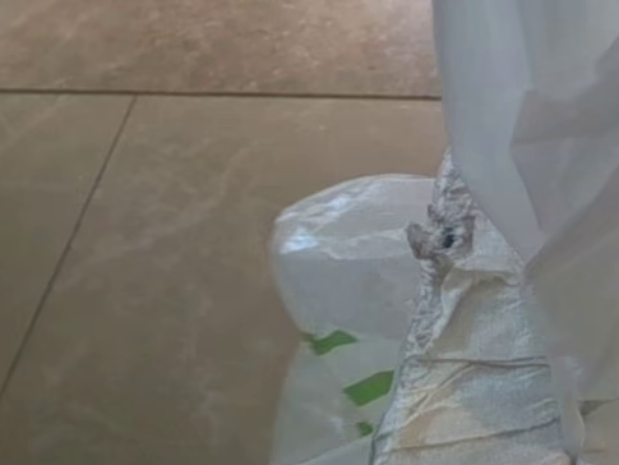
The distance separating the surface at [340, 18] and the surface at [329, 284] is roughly 105 cm.
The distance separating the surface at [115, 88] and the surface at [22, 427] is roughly 51 cm.
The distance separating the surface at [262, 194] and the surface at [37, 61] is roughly 45 cm.
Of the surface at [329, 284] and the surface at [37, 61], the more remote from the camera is the surface at [37, 61].
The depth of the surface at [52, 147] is 114 cm.
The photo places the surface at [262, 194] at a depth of 104 cm.
